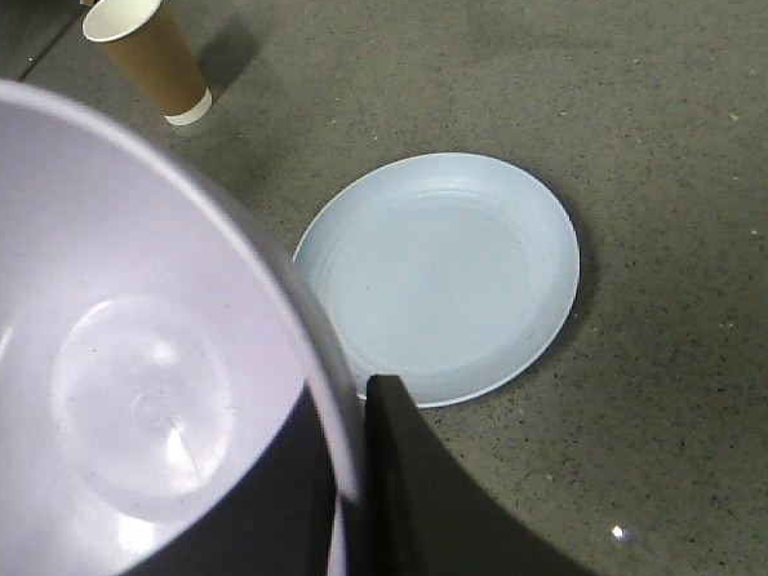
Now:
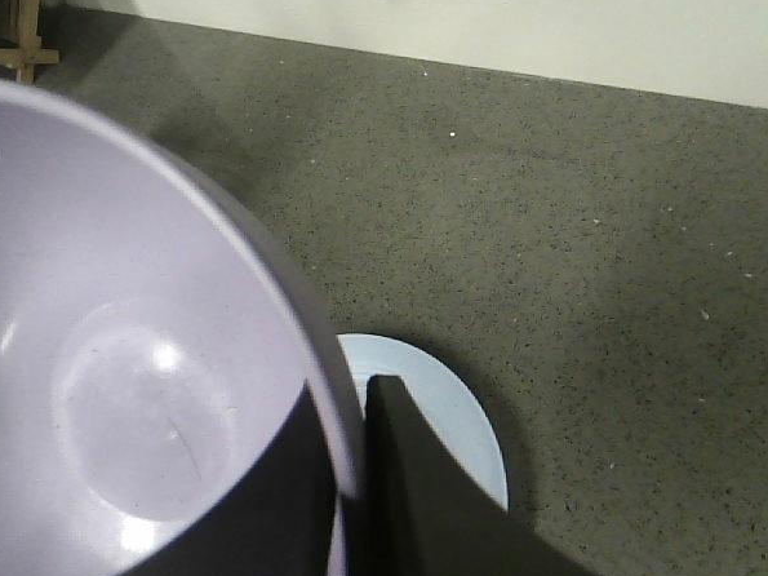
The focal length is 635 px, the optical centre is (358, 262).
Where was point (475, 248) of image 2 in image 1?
[529, 90]
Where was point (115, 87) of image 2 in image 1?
[175, 0]
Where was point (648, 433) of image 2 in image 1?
[692, 204]
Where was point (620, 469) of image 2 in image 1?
[669, 231]
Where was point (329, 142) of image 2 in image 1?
[386, 24]
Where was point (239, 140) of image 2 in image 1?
[300, 30]
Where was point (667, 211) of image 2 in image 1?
[698, 45]
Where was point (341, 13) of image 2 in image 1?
out of view
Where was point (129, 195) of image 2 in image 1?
moved
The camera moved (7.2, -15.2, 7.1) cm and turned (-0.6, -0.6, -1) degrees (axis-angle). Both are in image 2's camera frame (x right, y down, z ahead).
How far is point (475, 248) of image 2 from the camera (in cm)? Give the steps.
Same point in image 1: (529, 90)
Lens distortion: small
With the camera's turn undone = (529, 90) rotated by (0.6, 0.6, 1) degrees = (540, 85)
Shift in y = 85 − 248 = -163 px
Pixels from centre = 85 − 262 = -177 px
Depth = (focal length × move down − pixels from centre × move ahead) / shift = (635 × (-15.2) − (-177) × 7.1) / (-163) = (-9652 − (-1256.7)) / (-163) = -8395.3 / (-163) = 51.5 cm
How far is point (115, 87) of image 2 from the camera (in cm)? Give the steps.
Same point in image 1: (175, 0)
Lens distortion: small
With the camera's turn undone = (175, 0) rotated by (0.6, 0.6, 1) degrees = (186, -10)
Shift in y = -10 − 87 = -97 px
Pixels from centre = -10 − 262 = -272 px
Depth = (focal length × move down − pixels from centre × move ahead) / shift = (635 × (-15.2) − (-272) × 7.1) / (-97) = (-9652 − (-1931.2)) / (-97) = -7720.8 / (-97) = 79.6 cm
